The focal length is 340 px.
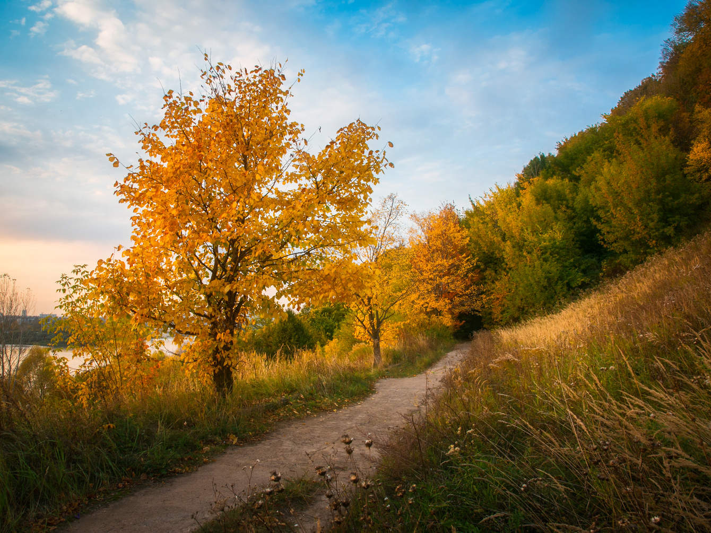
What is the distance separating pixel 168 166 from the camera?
528 centimetres

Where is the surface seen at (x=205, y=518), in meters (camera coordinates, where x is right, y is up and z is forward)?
(-1.24, -2.07, 2.85)

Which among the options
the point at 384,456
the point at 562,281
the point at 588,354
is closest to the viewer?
the point at 384,456

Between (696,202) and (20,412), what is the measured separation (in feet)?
91.8

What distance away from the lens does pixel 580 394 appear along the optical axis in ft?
9.98

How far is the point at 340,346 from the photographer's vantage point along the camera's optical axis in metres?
20.0

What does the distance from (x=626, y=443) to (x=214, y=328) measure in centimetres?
535

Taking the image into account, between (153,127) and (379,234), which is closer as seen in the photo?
(153,127)

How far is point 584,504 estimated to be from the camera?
2.03 m

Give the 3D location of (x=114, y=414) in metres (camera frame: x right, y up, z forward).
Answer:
(-3.05, -1.88, 4.39)

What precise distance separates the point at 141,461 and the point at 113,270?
8.58 feet

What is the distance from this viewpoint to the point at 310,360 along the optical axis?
32.1 ft

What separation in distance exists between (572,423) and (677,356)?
1909 millimetres

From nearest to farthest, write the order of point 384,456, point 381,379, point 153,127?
point 384,456, point 153,127, point 381,379

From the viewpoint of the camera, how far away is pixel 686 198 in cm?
1935

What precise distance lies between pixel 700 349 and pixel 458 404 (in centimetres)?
231

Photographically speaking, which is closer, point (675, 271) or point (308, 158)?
point (308, 158)

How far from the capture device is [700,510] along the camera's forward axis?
1.69 meters

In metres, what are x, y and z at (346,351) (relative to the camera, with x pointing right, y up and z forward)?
(-0.53, -4.84, 19.52)

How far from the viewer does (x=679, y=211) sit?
772 inches

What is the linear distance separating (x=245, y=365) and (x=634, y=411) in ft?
27.3

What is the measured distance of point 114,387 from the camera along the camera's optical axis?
559 centimetres

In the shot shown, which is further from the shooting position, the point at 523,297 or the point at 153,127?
the point at 523,297
